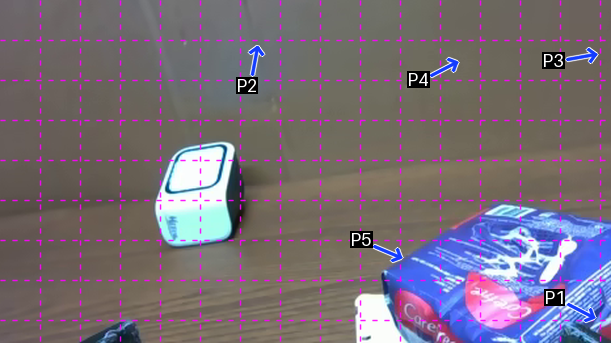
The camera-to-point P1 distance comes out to 183 mm.
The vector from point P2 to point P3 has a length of 448 mm.
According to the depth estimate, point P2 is 603 mm from the camera.
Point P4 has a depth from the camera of 558 mm.
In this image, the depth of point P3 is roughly 519 mm.
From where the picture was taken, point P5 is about 421 mm away.
